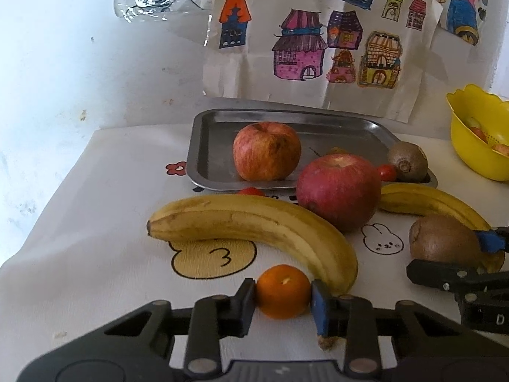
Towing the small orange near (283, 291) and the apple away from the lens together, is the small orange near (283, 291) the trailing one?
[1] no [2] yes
2
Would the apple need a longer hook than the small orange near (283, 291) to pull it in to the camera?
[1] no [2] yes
2
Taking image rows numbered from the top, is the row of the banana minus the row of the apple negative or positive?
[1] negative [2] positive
2
